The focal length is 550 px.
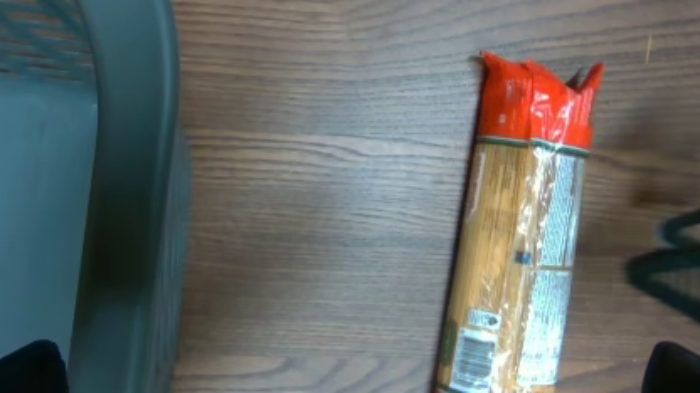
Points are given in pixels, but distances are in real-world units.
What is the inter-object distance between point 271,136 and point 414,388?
0.214 m

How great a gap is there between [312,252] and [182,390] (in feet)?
0.446

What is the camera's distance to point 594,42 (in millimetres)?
409

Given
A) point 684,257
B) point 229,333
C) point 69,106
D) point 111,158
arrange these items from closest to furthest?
point 111,158, point 684,257, point 69,106, point 229,333

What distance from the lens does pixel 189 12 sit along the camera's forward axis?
1.250 ft

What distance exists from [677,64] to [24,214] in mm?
485

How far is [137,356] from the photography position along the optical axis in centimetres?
13.4

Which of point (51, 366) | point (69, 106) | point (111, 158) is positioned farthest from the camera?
point (69, 106)

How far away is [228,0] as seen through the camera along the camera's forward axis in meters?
0.382

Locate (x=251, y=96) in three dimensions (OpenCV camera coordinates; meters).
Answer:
(-0.070, -0.071, 0.388)

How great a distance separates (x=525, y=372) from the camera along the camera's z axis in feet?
1.238

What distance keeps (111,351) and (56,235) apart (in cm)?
27.1

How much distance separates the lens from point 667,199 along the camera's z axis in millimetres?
421

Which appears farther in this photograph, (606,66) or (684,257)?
(606,66)

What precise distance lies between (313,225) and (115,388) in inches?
10.49

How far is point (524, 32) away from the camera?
1.324 feet

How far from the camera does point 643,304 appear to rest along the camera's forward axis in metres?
0.423

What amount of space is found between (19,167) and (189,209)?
0.372ft

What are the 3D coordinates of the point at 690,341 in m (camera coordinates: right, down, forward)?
(0.266, 0.113, 0.429)

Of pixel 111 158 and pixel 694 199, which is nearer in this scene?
pixel 111 158

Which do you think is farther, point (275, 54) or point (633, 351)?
point (633, 351)

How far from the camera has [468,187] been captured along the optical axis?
0.394 metres

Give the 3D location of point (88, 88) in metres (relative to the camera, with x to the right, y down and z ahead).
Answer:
(-0.176, -0.073, 0.362)
